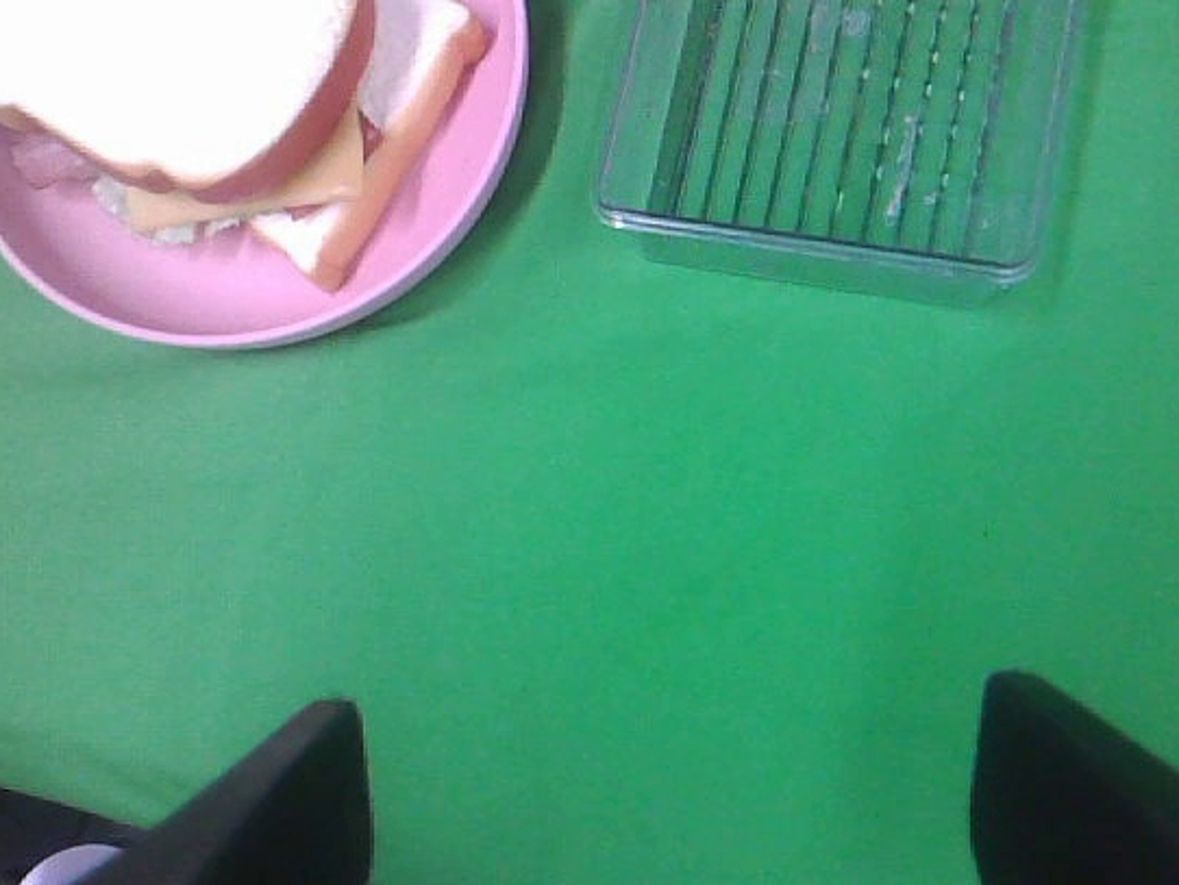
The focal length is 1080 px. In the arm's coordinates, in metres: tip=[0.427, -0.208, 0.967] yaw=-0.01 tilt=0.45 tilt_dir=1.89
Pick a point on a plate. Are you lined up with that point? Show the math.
Plate: pixel (225, 292)
Spot straight below the gripper: (746, 626)
Error right in the image ≈ -0.184 m
Error up in the image ≈ 0.116 m
Image right, in the arm's axes = (cos(yaw), sin(yaw)) = (cos(-0.01), sin(-0.01)) = (1.000, -0.010)
Image up, in the arm's axes = (-sin(yaw), cos(yaw)) = (0.010, 1.000)
Move = error right × image right + error up × image up = -0.184 × (1.000, -0.010) + 0.116 × (0.010, 1.000) = (-0.183, 0.118) m
New position = tip + move = (0.427, -0.208) + (-0.183, 0.118) = (0.244, -0.090) m
Length of the move = √((-0.183)² + 0.118²) = 0.218 m
Lined up (within 0.02 m)? 0.218 ≥ 0.02, so no
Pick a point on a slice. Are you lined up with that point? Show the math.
Slice: pixel (431, 42)
Spot straight below the gripper: (746, 626)
Error right in the image ≈ -0.107 m
Error up in the image ≈ 0.198 m
Image right, in the arm's axes = (cos(yaw), sin(yaw)) = (cos(-0.01), sin(-0.01)) = (1.000, -0.010)
Image up, in the arm's axes = (-sin(yaw), cos(yaw)) = (0.010, 1.000)
Move = error right × image right + error up × image up = -0.107 × (1.000, -0.010) + 0.198 × (0.010, 1.000) = (-0.105, 0.199) m
New position = tip + move = (0.427, -0.208) + (-0.105, 0.199) = (0.322, -0.009) m
Length of the move = √((-0.105)² + 0.199²) = 0.225 m
Lined up (within 0.02 m)? 0.225 ≥ 0.02, so no
